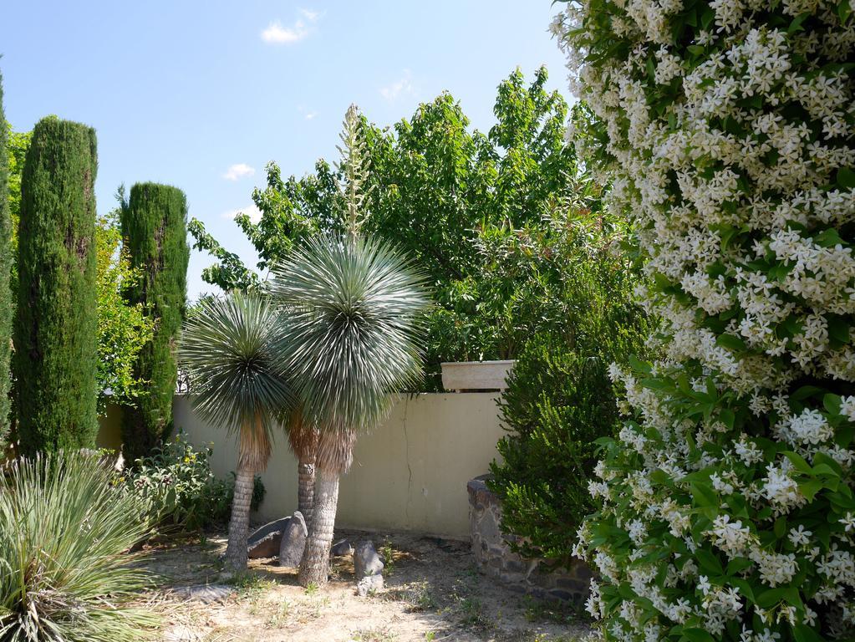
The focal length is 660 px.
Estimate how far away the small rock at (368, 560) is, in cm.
613.5
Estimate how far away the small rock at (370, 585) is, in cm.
577.0
